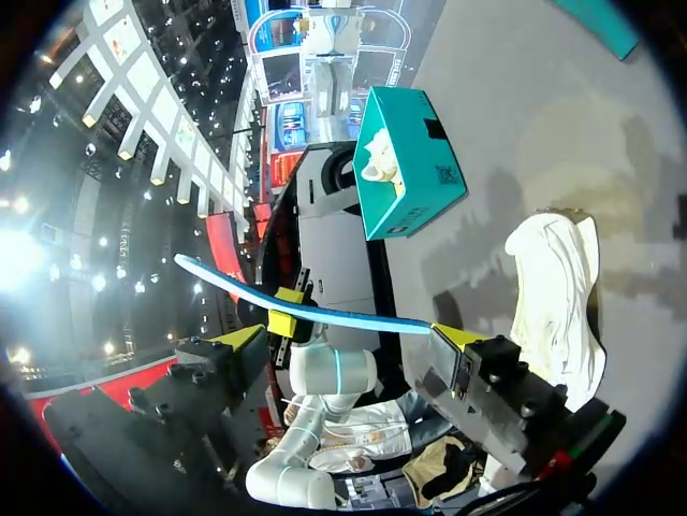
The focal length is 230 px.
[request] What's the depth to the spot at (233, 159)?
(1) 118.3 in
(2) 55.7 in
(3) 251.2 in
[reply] (3)
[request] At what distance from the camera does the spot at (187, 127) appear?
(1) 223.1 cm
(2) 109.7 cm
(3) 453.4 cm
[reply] (3)
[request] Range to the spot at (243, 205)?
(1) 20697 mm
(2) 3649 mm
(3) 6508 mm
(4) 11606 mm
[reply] (3)
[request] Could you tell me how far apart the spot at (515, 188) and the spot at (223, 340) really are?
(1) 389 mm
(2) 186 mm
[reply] (1)
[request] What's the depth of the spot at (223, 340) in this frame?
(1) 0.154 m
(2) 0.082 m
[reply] (2)
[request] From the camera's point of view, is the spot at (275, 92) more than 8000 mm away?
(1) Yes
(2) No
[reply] (2)
